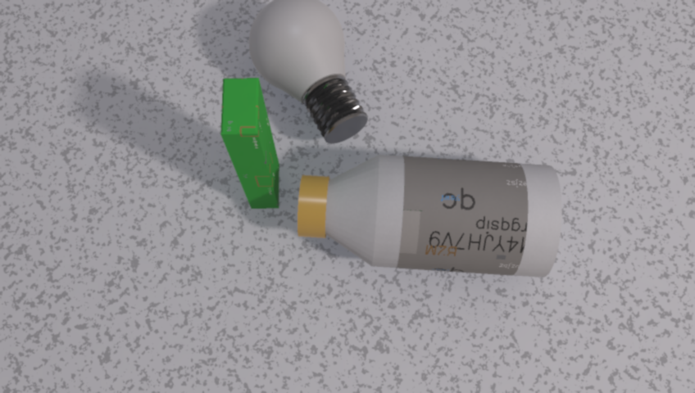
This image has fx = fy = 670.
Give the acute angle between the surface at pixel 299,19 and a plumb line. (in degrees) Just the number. 83
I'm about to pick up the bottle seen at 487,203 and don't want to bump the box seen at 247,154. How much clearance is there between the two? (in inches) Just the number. 0.5
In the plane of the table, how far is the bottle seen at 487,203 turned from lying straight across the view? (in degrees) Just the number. 4
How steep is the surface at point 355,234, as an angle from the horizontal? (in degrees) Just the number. 57
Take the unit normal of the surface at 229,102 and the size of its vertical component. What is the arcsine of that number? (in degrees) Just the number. 90
